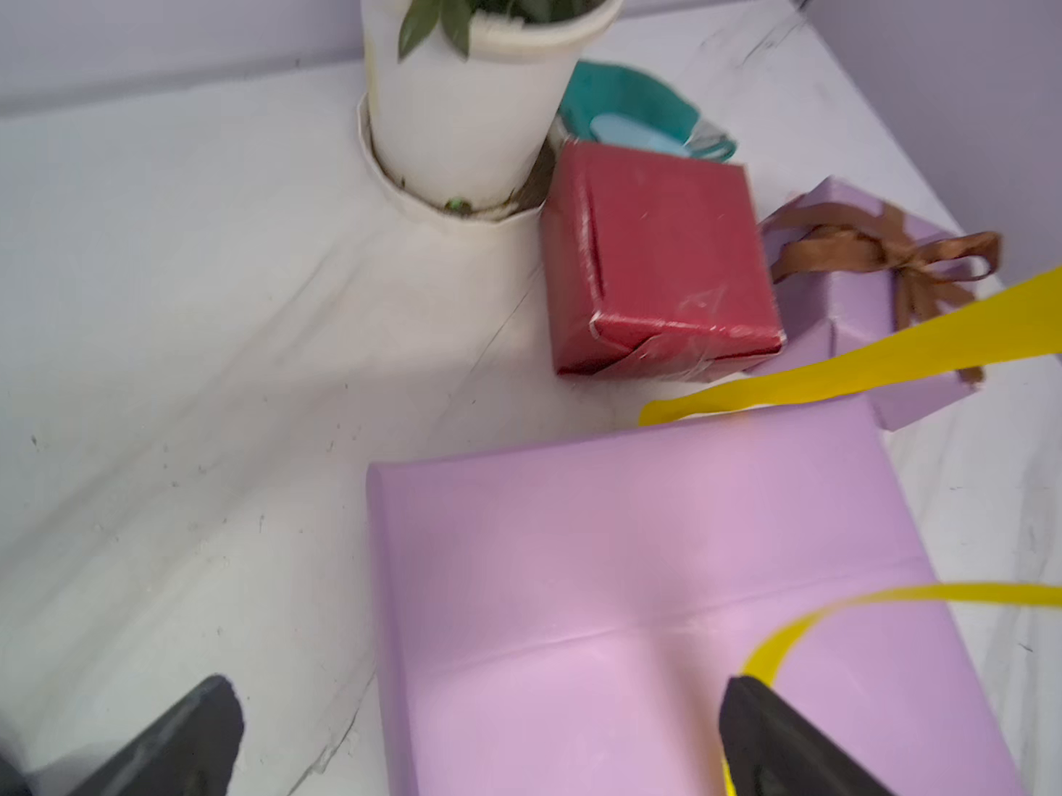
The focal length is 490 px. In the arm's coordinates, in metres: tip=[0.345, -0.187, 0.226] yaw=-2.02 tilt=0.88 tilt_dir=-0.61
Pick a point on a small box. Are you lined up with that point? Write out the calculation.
Small box: pixel (847, 311)
Spot straight below the gripper: (447, 680)
Error right in the image ≈ 0.267 m
Error up in the image ≈ 0.202 m
Image right, in the arm's axes = (cos(yaw), sin(yaw)) = (cos(-2.02), sin(-2.02)) = (-0.434, -0.901)
Image up, in the arm's axes = (-sin(yaw), cos(yaw)) = (0.901, -0.434)
Move = error right × image right + error up × image up = 0.267 × (-0.434, -0.901) + 0.202 × (0.901, -0.434) = (0.066, -0.328) m
Target = tip + move = (0.345, -0.187) + (0.066, -0.328) = (0.411, -0.515) m
Distance to move = √(0.066² + (-0.328)²) = 0.335 m
Lined up (within 0.02 m)? 0.335 ≥ 0.02, so no
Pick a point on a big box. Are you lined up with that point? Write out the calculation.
Big box: pixel (633, 564)
Spot straight below the gripper: (447, 680)
Error right in the image ≈ 0.069 m
Error up in the image ≈ 0.037 m
Image right, in the arm's axes = (cos(yaw), sin(yaw)) = (cos(-2.02), sin(-2.02)) = (-0.434, -0.901)
Image up, in the arm's axes = (-sin(yaw), cos(yaw)) = (0.901, -0.434)
Move = error right × image right + error up × image up = 0.069 × (-0.434, -0.901) + 0.037 × (0.901, -0.434) = (0.003, -0.078) m
Target = tip + move = (0.345, -0.187) + (0.003, -0.078) = (0.348, -0.265) m
Distance to move = √(0.003² + (-0.078)²) = 0.078 m
Lined up (within 0.02 m)? 0.078 ≥ 0.02, so no
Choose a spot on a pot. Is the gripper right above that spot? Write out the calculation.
Pot: pixel (464, 112)
Spot straight below the gripper: (447, 680)
Error right in the image ≈ 0.004 m
Error up in the image ≈ 0.288 m
Image right, in the arm's axes = (cos(yaw), sin(yaw)) = (cos(-2.02), sin(-2.02)) = (-0.434, -0.901)
Image up, in the arm's axes = (-sin(yaw), cos(yaw)) = (0.901, -0.434)
Move = error right × image right + error up × image up = 0.004 × (-0.434, -0.901) + 0.288 × (0.901, -0.434) = (0.258, -0.129) m
Target = tip + move = (0.345, -0.187) + (0.258, -0.129) = (0.603, -0.316) m
Distance to move = √(0.258² + (-0.129)²) = 0.288 m
Lined up (within 0.02 m)? 0.288 ≥ 0.02, so no
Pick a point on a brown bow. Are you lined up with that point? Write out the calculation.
Brown bow: pixel (886, 254)
Spot straight below the gripper: (447, 680)
Error right in the image ≈ 0.304 m
Error up in the image ≈ 0.245 m
Image right, in the arm's axes = (cos(yaw), sin(yaw)) = (cos(-2.02), sin(-2.02)) = (-0.434, -0.901)
Image up, in the arm's axes = (-sin(yaw), cos(yaw)) = (0.901, -0.434)
Move = error right × image right + error up × image up = 0.304 × (-0.434, -0.901) + 0.245 × (0.901, -0.434) = (0.089, -0.380) m
Target = tip + move = (0.345, -0.187) + (0.089, -0.380) = (0.434, -0.567) m
Distance to move = √(0.089² + (-0.380)²) = 0.390 m
Lined up (within 0.02 m)? 0.390 ≥ 0.02, so no
